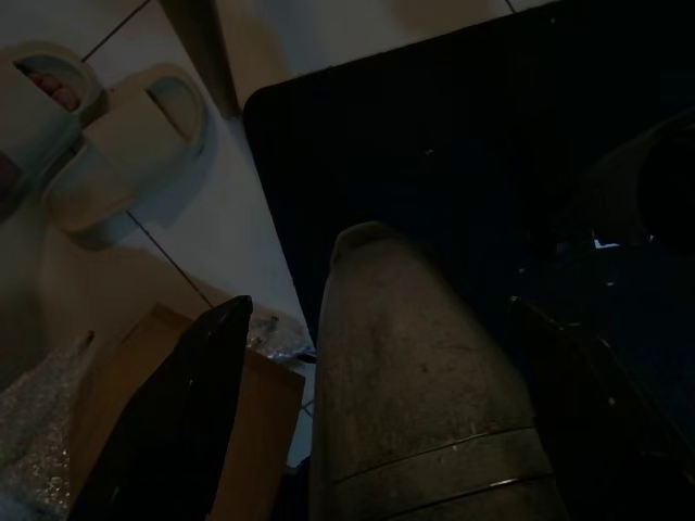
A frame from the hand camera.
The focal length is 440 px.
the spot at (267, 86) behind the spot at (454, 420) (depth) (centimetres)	48.6
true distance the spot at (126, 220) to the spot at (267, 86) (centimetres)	26.8
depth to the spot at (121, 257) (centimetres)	62.2
